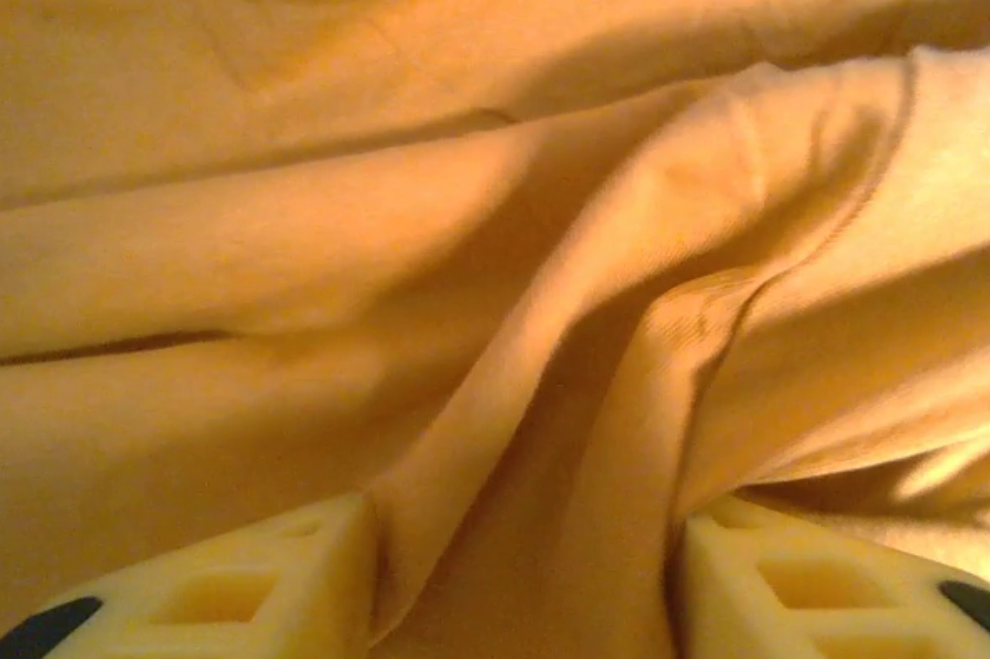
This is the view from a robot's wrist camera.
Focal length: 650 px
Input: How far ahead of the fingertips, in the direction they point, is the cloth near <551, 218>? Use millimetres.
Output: Approx. 26 millimetres.
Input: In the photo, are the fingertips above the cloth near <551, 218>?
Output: No.
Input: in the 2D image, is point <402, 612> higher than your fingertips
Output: No.
